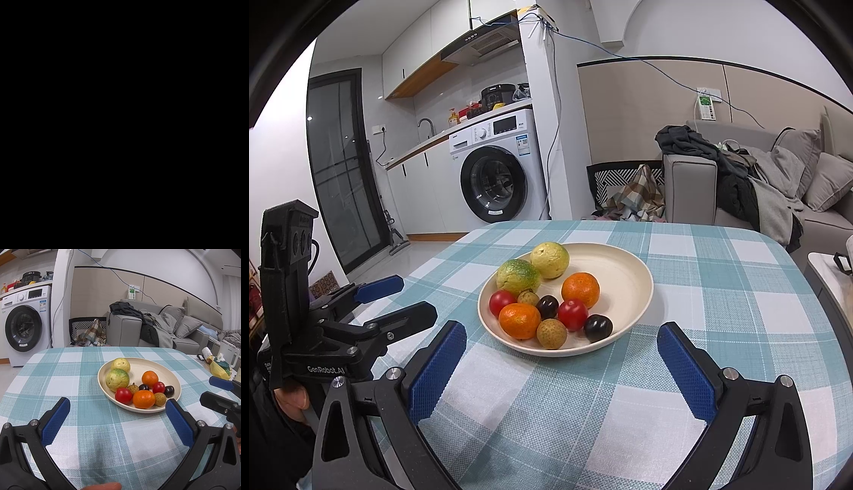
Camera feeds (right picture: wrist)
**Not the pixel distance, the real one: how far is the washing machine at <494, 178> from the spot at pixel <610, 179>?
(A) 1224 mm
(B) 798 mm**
(B)

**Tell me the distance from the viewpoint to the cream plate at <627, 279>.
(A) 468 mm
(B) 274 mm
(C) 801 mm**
(B)

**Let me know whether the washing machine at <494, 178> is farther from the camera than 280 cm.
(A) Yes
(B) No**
(B)

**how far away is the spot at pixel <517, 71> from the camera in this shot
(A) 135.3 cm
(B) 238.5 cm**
(A)

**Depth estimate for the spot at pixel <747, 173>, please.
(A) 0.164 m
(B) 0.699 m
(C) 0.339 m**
(B)

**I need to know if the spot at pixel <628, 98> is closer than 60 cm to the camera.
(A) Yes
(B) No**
(B)

